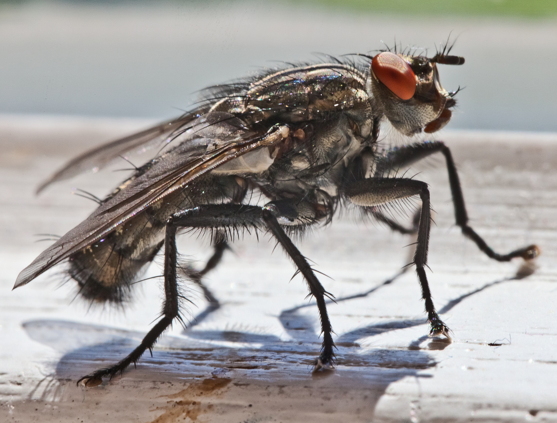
> distance camera the fly at (275,163)
Use m. No need to be exact.
Roughly 0.02 meters
> what is distance of point (337,74) to the camera
Use m. No need to be exact.
Roughly 0.02 meters
> Give the depth of point (496,141) relative to the camera. Use m. No need to be exact.
Roughly 0.03 meters
> How far is point (339,101) from me, looking through this camera, in m? No need to be exact.
Roughly 0.02 meters
> What's the camera depth reading for point (407,159), in m? No need to be exact.
Roughly 0.02 meters
> What is the Euclidean distance between point (496,141) and the fly at (275,163), in m? No need to be exact.
Roughly 0.01 meters
